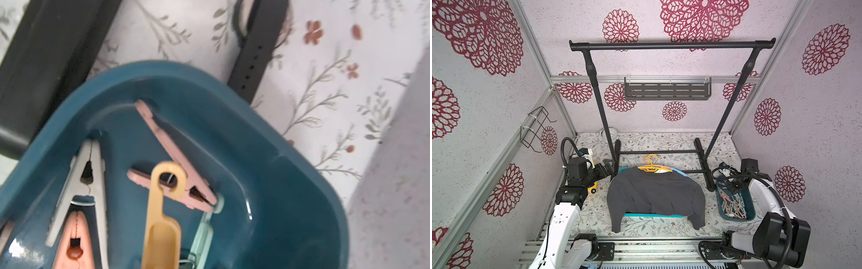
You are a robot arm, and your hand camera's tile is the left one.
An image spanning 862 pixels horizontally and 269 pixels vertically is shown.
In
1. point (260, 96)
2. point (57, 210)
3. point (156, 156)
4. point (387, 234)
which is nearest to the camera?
point (57, 210)

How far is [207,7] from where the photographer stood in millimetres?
182

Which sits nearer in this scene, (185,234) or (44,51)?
(44,51)

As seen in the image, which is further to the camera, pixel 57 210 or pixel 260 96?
pixel 260 96

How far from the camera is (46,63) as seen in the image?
0.108 meters

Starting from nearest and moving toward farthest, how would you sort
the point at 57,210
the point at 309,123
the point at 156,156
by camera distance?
the point at 57,210
the point at 156,156
the point at 309,123

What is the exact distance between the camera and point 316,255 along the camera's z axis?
0.173 metres

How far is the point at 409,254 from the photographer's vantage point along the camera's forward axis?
28.1cm

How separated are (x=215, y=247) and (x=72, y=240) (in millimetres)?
98

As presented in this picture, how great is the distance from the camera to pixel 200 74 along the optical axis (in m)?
0.113

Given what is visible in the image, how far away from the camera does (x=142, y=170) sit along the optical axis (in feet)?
0.562

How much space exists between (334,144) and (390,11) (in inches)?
4.08

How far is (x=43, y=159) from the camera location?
0.294ft

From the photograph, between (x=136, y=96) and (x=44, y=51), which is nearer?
(x=44, y=51)

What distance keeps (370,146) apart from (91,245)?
0.740 feet

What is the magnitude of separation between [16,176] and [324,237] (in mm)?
154

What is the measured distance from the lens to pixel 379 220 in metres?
0.309

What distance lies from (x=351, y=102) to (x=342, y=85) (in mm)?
16

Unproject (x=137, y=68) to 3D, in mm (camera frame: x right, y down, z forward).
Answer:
(-29, -23, 101)

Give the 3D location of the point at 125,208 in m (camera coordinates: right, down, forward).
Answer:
(-0.056, 0.043, 0.169)

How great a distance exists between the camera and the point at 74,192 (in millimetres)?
140

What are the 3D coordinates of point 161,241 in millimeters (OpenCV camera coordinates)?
(-18, 32, 90)

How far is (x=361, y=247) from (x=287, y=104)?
0.171 meters
